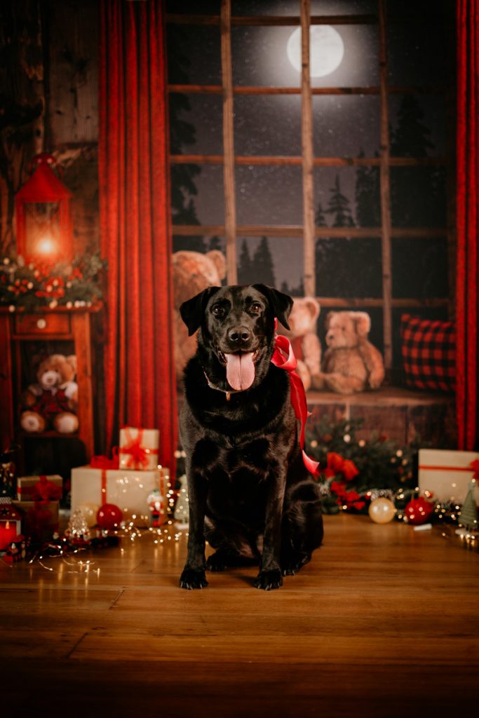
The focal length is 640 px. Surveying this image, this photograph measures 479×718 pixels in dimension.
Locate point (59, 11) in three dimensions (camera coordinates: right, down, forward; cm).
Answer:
(-119, -230, 423)

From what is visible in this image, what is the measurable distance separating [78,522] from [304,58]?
10.7 feet

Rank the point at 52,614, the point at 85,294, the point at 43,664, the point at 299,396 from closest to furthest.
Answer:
the point at 43,664 < the point at 52,614 < the point at 299,396 < the point at 85,294

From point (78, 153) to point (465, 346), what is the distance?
2.85m

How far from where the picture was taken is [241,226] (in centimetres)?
431

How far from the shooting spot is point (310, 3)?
4.25m

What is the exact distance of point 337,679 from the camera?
1.56 meters

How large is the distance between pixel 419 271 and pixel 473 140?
88 centimetres

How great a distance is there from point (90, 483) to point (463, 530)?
6.39 ft

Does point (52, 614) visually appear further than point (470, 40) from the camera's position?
No

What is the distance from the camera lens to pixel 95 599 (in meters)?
2.17

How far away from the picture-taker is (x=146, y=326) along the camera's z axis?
165 inches

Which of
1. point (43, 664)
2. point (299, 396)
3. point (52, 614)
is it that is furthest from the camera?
point (299, 396)

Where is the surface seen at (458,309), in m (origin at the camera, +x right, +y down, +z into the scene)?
(1.40, -0.32, 4.09)

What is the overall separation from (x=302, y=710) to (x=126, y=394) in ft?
9.93

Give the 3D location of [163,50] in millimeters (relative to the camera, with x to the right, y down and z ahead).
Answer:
(-494, -1996, 4125)

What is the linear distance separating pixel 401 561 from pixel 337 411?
5.53 ft

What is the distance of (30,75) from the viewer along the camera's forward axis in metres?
4.27

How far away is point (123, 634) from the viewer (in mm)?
1839

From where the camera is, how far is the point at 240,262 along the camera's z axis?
4312 mm

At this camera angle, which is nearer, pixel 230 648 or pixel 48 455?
pixel 230 648

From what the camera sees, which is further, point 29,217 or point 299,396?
point 29,217

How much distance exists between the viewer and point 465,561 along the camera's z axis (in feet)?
8.76
